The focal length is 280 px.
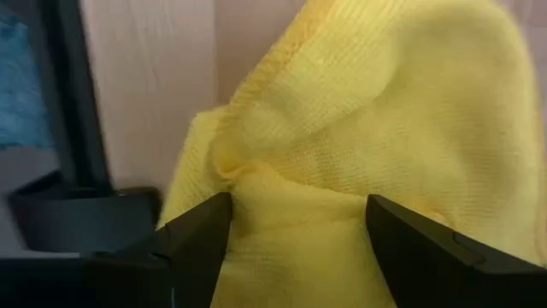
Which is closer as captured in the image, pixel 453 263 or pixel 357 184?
pixel 453 263

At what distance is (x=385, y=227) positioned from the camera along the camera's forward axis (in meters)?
0.090

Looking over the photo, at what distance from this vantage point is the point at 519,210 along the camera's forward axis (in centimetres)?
10.5

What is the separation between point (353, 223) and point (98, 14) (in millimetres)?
120

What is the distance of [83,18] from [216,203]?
0.265 ft

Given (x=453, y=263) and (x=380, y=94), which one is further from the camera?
(x=380, y=94)

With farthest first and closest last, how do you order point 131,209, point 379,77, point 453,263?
point 131,209, point 379,77, point 453,263

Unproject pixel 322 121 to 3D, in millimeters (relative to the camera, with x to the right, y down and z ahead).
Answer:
(17, -12, 98)

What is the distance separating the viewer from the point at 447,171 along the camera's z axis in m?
0.105

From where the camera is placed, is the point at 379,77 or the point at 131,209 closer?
the point at 379,77

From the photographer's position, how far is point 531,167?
0.102m

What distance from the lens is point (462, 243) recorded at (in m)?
0.067

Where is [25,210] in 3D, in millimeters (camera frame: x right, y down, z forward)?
(-103, 23, 112)

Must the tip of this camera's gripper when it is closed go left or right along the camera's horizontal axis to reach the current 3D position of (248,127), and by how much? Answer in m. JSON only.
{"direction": "left", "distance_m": 0.020}

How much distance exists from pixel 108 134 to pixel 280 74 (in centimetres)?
7.4

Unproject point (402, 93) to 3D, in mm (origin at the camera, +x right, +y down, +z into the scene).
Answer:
(47, -23, 103)

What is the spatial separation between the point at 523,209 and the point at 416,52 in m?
0.073

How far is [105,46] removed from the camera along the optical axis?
100 millimetres

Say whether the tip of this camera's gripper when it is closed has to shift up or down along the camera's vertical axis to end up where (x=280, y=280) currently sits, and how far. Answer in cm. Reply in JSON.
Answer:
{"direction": "down", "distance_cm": 2.9}

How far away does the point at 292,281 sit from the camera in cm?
10.5

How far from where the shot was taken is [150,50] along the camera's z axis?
102 millimetres

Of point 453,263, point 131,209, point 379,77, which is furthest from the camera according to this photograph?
point 131,209

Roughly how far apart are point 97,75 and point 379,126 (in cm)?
10.8

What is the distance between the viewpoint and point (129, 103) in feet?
0.352

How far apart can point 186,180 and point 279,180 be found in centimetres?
3.4

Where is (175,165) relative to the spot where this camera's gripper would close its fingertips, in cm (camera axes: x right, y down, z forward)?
(-5.3, -1.4, 0.8)

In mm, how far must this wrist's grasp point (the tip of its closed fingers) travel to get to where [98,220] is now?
87
